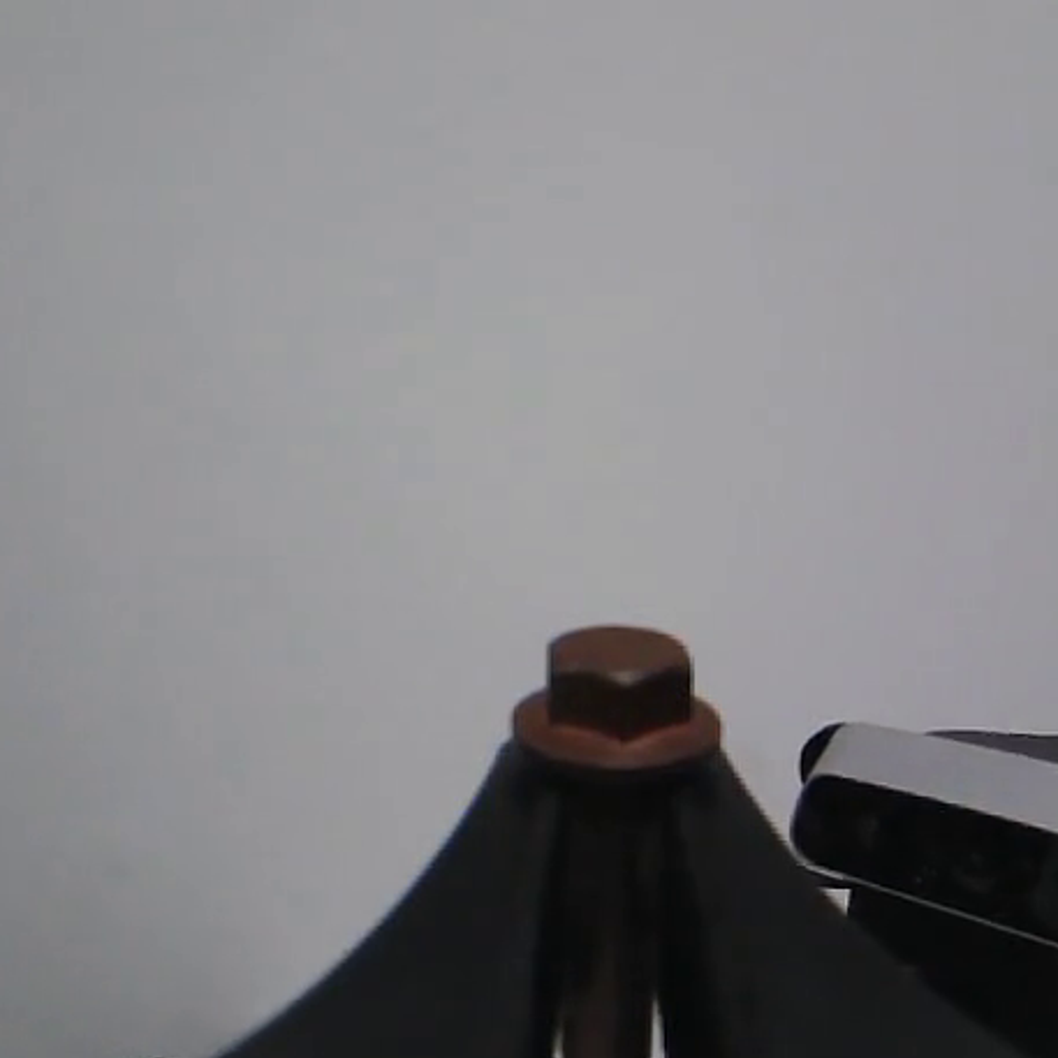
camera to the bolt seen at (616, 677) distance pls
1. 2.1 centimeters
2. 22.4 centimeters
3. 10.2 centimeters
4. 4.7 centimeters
3

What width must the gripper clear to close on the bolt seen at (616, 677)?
1.3 centimeters

